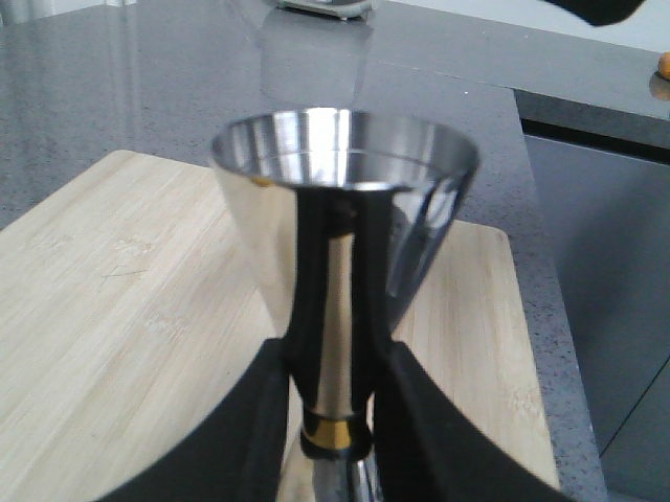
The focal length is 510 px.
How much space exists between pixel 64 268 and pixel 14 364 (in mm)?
61

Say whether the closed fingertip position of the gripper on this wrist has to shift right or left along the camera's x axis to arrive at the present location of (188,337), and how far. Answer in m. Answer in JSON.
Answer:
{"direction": "left", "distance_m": 0.064}

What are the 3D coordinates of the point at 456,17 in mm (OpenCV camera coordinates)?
(277, -485, 1186)

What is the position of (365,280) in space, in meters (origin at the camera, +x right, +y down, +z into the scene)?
(0.005, 0.008, 0.085)

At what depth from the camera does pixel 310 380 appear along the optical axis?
10.2 centimetres

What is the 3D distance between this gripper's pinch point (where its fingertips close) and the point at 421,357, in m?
0.130

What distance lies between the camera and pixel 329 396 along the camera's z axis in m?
0.102

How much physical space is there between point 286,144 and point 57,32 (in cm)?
65.8

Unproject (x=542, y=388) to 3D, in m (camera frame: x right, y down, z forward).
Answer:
(0.103, 0.079, 0.258)

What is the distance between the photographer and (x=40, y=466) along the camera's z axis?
17.3 cm

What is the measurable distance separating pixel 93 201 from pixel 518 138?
0.436m

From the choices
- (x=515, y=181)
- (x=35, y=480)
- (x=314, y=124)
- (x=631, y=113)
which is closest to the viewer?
(x=314, y=124)

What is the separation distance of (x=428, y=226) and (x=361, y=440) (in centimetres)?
5.3

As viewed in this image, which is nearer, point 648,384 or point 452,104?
point 452,104

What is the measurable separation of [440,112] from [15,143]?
426 millimetres

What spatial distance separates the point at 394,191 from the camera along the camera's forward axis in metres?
0.073

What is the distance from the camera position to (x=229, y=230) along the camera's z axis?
0.302 m

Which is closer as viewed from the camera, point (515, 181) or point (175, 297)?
point (175, 297)

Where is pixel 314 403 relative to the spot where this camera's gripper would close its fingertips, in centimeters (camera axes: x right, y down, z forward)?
(-0.4, 0.2, -1.2)

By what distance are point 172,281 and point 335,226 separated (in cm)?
20.1

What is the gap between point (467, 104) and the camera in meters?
0.641

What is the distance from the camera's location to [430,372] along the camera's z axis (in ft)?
0.756

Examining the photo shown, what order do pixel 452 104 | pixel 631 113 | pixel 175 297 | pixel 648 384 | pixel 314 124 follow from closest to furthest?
pixel 314 124 < pixel 175 297 < pixel 452 104 < pixel 631 113 < pixel 648 384

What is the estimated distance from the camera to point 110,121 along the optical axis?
447mm

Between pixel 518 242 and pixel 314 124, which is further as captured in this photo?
pixel 518 242

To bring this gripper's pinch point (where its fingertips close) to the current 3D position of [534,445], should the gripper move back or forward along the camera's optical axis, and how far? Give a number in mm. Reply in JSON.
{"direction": "forward", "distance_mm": 90}

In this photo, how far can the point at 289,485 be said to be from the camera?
11.5cm
